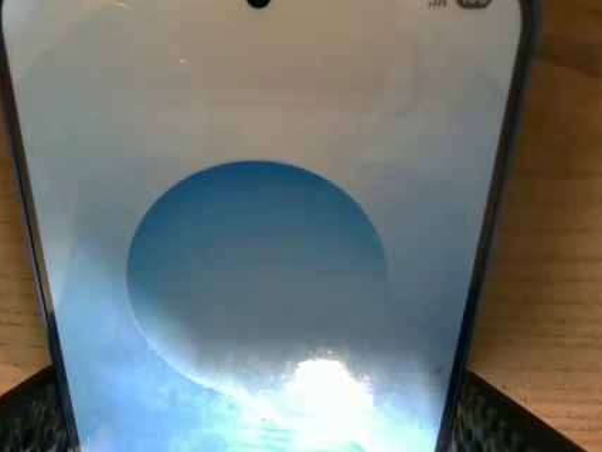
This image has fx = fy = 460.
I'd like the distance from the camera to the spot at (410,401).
About 88 mm

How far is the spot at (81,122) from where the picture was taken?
About 66 mm

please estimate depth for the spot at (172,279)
About 75 mm

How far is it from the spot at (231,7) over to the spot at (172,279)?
About 43 mm

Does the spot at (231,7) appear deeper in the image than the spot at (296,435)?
No

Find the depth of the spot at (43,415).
About 79 mm

